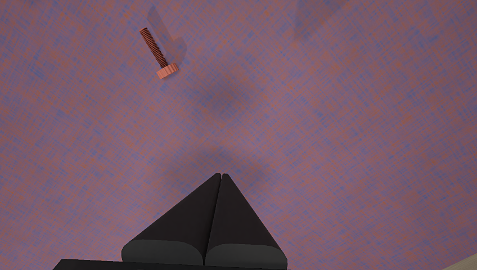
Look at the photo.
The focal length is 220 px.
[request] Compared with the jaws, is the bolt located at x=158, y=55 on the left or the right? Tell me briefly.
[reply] Left, no doubt.
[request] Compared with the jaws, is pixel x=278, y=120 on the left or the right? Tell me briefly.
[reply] Right, no doubt.
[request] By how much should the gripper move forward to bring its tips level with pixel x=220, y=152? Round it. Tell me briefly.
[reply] Roughly 0.06 m.
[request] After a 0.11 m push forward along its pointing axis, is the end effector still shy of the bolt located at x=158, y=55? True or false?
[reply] False.
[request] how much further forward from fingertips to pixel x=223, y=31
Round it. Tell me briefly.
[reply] 0.06 m from the fingertips.
